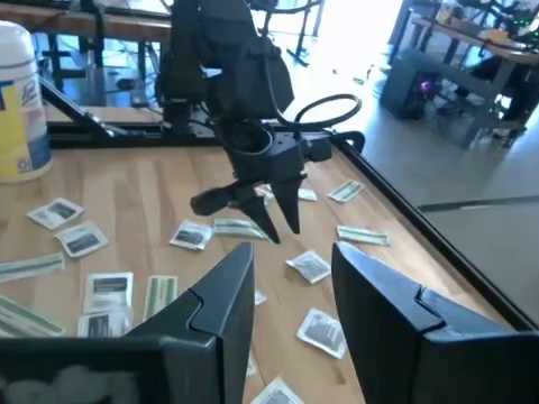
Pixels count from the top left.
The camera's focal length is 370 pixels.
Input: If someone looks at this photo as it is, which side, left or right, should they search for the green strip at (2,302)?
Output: Left
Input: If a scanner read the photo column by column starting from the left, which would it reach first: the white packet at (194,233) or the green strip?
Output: The green strip
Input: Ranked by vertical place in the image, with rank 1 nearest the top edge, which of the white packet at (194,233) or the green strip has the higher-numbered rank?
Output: The green strip
